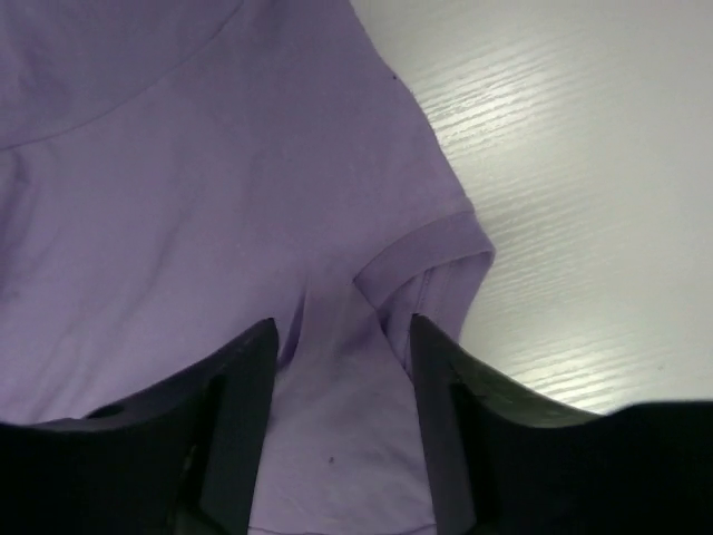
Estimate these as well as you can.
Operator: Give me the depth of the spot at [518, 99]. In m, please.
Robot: 0.187
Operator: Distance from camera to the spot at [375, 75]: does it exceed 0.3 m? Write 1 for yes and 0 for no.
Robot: 0
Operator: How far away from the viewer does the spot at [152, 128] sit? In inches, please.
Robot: 8.5
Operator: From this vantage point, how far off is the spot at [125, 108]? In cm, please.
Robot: 21.7
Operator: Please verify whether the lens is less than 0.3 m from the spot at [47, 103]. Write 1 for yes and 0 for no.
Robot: 1
